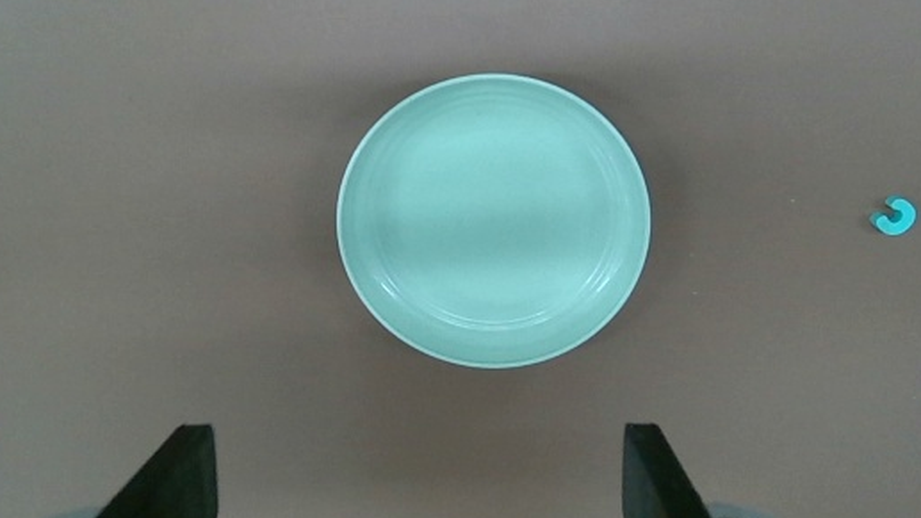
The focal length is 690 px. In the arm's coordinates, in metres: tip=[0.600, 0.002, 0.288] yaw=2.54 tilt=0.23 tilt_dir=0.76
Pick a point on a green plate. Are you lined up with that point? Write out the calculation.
Green plate: at (492, 207)
Spot straight below the gripper: (469, 134)
Error right in the image ≈ 0.015 m
Error up in the image ≈ -0.048 m
Image right, in the arm's axes = (cos(yaw), sin(yaw)) = (cos(2.54), sin(2.54)) = (-0.824, 0.566)
Image up, in the arm's axes = (-sin(yaw), cos(yaw)) = (-0.566, -0.824)
Move = error right × image right + error up × image up = 0.015 × (-0.824, 0.566) + (-0.048) × (-0.566, -0.824) = (0.015, 0.048) m
Goal = tip + move = (0.600, 0.002) + (0.015, 0.048) = (0.615, 0.050) m
Distance to move = √(0.015² + 0.048²) = 0.050 m
Lined up (within 0.02 m)? 0.050 ≥ 0.02, so no
